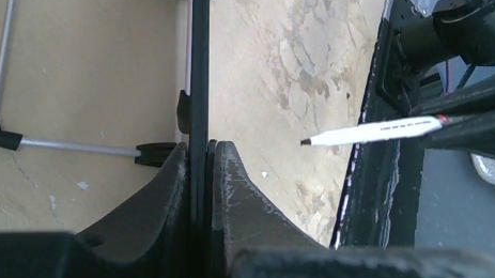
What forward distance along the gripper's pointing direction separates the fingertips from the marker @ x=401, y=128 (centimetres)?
6.4 centimetres
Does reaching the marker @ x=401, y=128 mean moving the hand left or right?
Right
